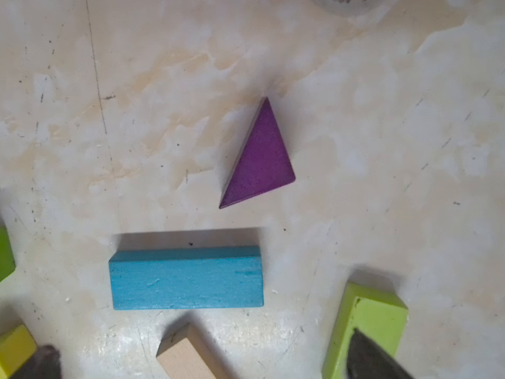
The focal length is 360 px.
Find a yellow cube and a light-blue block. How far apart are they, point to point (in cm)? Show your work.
Yellow cube: pixel (7, 352), depth ≈ 21.9 cm
Light-blue block: pixel (175, 278), depth ≈ 20.7 cm
Gap in the image plane ≈ 11.5 cm
Depth gap = 21.9 - 20.7 = 1.2 cm
Total distance = sqrt(gap in the image plane^2 + depth gap^2) = sqrt(11.5^2 + 1.2^2) = 11.6 cm
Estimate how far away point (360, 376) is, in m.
0.089
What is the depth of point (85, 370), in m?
0.240
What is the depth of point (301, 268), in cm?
21.4
